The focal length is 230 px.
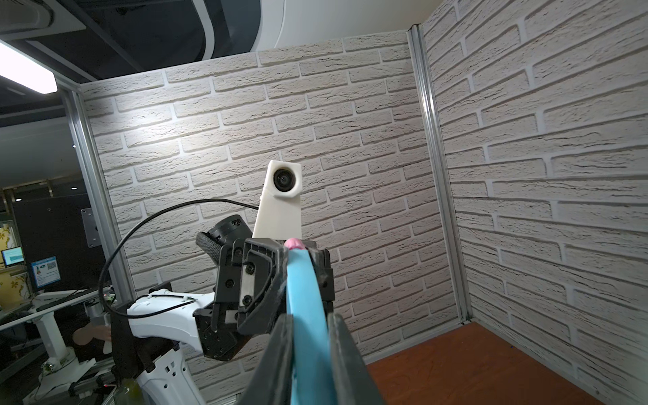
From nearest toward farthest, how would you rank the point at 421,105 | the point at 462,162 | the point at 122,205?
the point at 122,205 < the point at 462,162 < the point at 421,105

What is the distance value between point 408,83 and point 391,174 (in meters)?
0.300

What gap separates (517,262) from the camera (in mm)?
618

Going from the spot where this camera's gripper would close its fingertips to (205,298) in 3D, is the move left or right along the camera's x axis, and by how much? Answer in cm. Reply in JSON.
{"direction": "left", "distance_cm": 15.2}

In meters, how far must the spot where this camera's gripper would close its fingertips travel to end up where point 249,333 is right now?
0.089

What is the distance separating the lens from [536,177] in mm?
528

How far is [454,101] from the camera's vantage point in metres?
0.699

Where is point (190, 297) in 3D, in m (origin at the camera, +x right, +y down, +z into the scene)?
(-0.176, 0.132, 0.326)

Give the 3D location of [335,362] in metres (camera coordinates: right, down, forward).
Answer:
(0.008, 0.049, 0.073)

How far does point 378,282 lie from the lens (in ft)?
2.566

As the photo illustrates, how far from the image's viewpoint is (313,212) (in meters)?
0.730

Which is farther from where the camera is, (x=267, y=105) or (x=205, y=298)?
(x=267, y=105)

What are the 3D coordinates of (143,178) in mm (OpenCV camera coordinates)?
(-474, -54, 638)

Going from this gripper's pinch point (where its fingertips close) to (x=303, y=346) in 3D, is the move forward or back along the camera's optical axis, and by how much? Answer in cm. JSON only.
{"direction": "back", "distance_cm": 1.9}

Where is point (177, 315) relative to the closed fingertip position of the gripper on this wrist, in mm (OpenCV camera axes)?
(-184, 97, 213)

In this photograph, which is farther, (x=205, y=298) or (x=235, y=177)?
(x=235, y=177)

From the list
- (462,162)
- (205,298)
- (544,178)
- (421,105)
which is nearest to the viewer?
(205,298)

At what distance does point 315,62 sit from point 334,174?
33.6cm

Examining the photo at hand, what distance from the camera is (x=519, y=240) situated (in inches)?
23.50

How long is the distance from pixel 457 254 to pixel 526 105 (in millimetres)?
484

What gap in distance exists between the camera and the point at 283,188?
0.695ft

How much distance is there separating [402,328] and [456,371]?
0.679ft

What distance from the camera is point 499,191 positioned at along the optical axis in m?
0.619

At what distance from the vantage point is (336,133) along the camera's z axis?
73.8 centimetres

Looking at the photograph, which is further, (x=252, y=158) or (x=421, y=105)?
(x=421, y=105)

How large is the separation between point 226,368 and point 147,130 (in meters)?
0.699

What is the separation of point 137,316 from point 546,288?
0.875 metres
